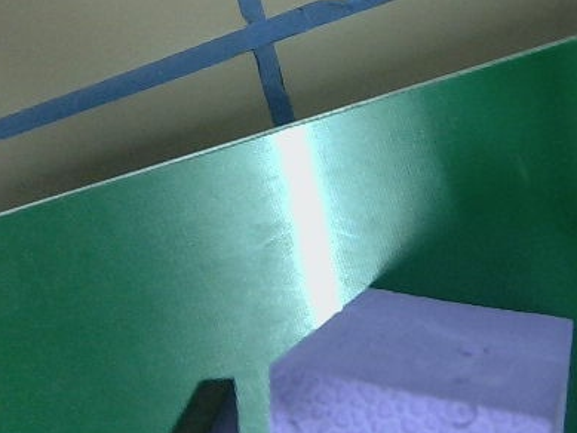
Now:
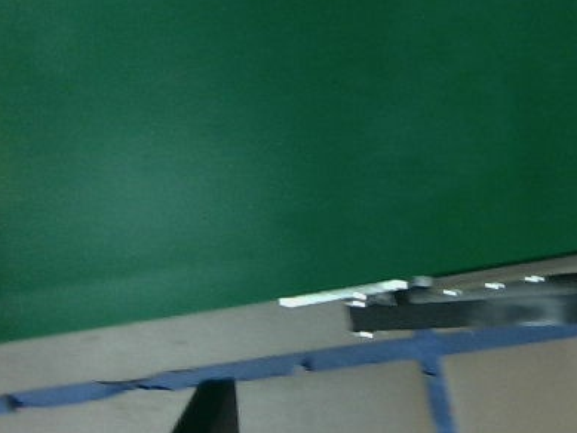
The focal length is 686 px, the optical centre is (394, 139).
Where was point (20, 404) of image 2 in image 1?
out of view
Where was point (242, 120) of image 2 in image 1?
out of view
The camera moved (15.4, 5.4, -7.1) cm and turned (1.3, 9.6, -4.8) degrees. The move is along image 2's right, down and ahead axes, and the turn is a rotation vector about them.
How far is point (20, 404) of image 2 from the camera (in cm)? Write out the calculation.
In image 1: out of view, so can't triangulate
Depth by eye: about 35.4 cm
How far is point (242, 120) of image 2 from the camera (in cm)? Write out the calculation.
In image 1: out of view, so can't triangulate
Depth by eye: about 24.8 cm
